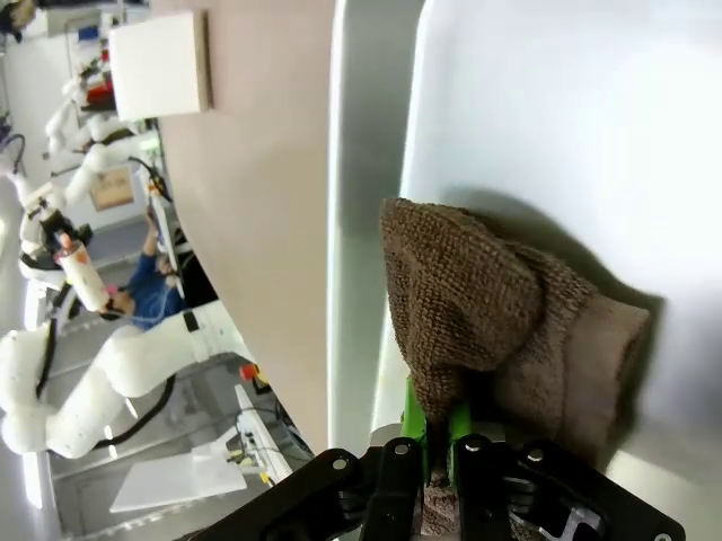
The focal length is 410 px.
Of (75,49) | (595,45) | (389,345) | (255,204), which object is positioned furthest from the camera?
(75,49)

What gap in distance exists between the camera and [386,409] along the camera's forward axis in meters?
0.237

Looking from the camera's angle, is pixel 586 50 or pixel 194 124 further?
pixel 194 124

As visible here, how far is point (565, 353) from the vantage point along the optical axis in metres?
0.097

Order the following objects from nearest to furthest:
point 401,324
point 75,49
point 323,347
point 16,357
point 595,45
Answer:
point 595,45 < point 401,324 < point 323,347 < point 16,357 < point 75,49

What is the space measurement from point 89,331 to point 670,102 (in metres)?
4.626

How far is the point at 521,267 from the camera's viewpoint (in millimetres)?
97

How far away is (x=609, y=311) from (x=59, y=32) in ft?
20.581

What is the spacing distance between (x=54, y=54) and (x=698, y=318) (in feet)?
20.326

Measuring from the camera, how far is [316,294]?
275 mm

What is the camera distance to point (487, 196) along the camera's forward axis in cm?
12.6

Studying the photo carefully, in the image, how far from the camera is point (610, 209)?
0.298 feet

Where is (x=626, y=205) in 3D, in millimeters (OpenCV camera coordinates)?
(68, -19, 86)

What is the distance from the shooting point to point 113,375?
2.291 feet

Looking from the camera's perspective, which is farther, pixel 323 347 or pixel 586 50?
pixel 323 347

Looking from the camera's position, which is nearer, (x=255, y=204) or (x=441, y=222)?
(x=441, y=222)

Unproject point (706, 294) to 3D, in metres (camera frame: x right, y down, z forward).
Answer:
(0.084, 0.003, 0.072)

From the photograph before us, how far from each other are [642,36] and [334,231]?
0.442ft

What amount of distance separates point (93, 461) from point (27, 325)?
1.761m

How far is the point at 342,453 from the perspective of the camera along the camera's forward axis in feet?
0.331

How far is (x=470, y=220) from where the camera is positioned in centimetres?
11.3

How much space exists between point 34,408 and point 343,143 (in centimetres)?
95.0

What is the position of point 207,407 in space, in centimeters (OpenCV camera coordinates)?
(-129.1, 108.9, 334.5)
